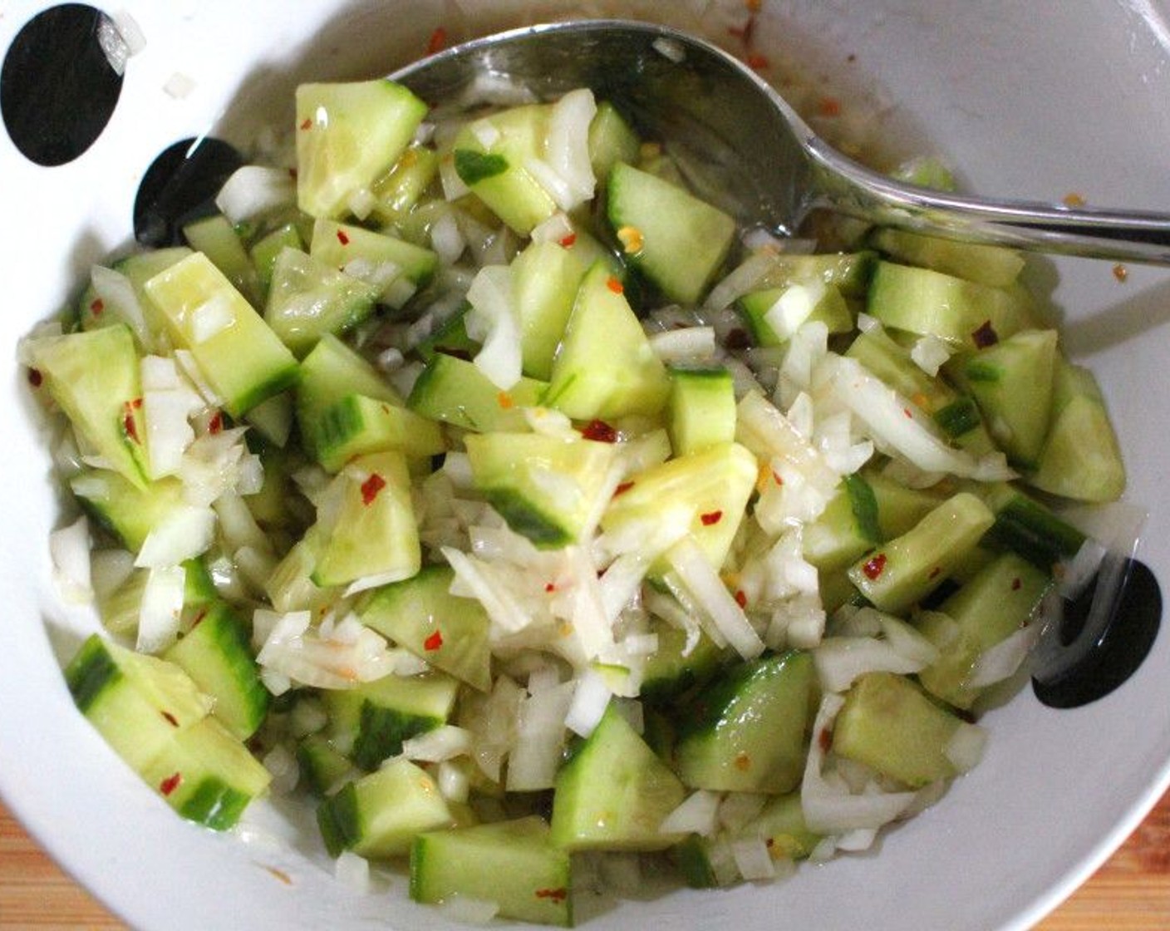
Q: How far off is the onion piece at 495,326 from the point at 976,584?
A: 3.1in
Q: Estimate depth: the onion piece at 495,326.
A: 10.3in
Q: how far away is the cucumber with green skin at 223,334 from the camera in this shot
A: 10.1in
